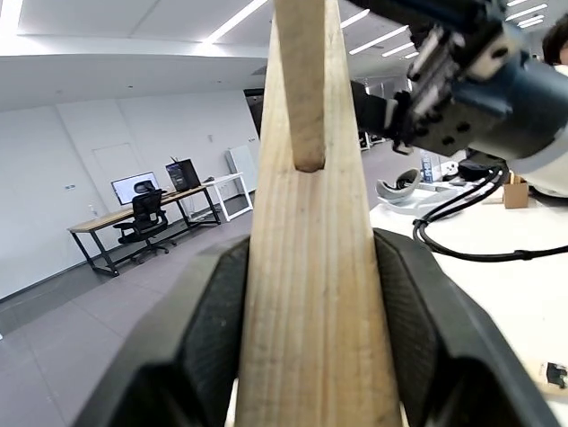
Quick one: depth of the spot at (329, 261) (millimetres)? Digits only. 81
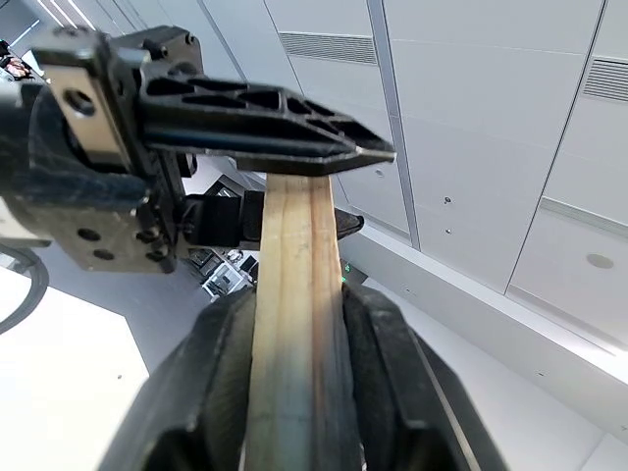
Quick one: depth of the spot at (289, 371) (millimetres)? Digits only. 77
